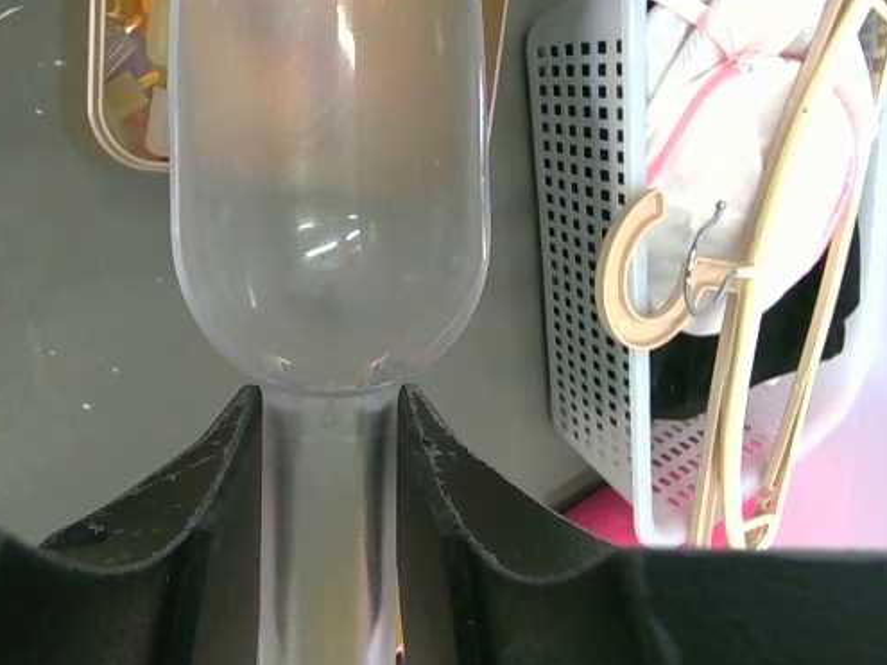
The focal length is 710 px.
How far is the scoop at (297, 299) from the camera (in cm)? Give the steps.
True size ≈ 5.8 cm
Endpoints: (187, 299), (475, 299)
Size in the image = 475 − 187 = 288 px
Depth = focal length × true size ÷ size in the image = 710 × 5.8 ÷ 288 = 14.3 cm
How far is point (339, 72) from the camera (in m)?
0.135
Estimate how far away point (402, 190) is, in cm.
14.1
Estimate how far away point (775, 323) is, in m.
0.451
